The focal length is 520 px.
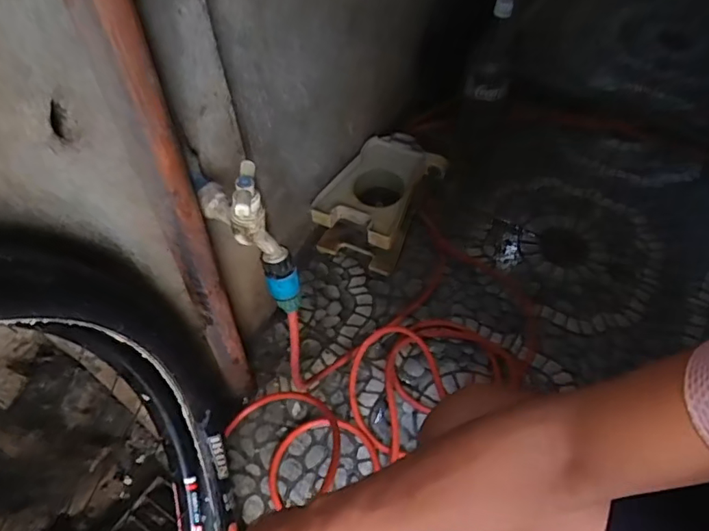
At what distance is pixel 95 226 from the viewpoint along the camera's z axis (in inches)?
19.57

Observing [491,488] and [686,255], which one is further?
[686,255]

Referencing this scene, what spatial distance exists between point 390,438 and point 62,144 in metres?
0.60

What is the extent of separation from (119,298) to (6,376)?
166 mm

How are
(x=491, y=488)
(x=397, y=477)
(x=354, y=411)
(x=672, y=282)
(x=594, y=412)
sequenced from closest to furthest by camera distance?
1. (x=594, y=412)
2. (x=491, y=488)
3. (x=397, y=477)
4. (x=354, y=411)
5. (x=672, y=282)

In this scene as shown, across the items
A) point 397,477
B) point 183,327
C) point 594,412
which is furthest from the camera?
point 183,327

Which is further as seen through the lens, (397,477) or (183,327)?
(183,327)

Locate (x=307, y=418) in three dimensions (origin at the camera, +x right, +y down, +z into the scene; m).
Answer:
(-0.075, 0.245, 0.840)

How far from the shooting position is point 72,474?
0.61m

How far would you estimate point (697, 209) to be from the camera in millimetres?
1050

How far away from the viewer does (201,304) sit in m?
0.61

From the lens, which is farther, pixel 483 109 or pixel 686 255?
pixel 483 109

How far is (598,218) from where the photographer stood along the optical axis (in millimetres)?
1045

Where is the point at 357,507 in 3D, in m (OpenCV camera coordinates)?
(0.002, 0.208, 0.451)

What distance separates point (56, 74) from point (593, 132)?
3.670 ft

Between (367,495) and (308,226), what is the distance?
60.9cm

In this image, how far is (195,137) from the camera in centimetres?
56.6

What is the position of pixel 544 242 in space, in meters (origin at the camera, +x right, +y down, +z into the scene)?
(0.373, -0.045, 1.029)

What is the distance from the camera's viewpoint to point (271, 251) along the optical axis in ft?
1.73

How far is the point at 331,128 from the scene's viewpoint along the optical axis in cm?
93.2

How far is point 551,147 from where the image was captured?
117.2 centimetres

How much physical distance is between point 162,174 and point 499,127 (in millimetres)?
1010

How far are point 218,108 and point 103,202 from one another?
166 millimetres
